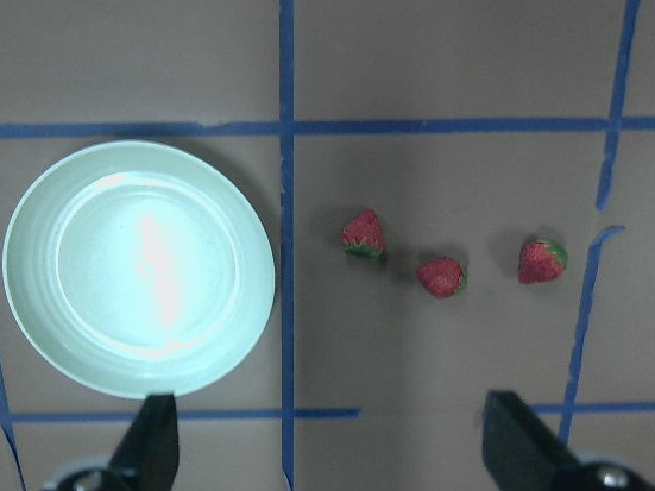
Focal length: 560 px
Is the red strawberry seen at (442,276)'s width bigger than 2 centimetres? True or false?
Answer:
true
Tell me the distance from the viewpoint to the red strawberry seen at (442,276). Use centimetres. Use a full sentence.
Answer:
In this image, the depth of the red strawberry seen at (442,276) is roughly 40 centimetres.
